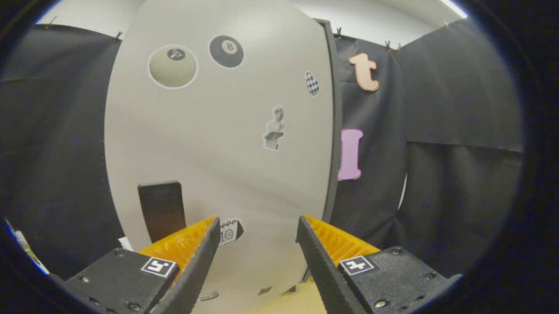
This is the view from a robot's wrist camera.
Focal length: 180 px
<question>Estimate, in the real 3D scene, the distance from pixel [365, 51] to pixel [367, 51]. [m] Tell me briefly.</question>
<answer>Approximately 0.017 metres.</answer>
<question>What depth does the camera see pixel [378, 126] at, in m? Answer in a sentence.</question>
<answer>The camera is 0.914 metres from pixel [378, 126].</answer>
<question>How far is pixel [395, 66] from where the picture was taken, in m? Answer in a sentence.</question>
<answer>Its depth is about 0.856 metres.</answer>
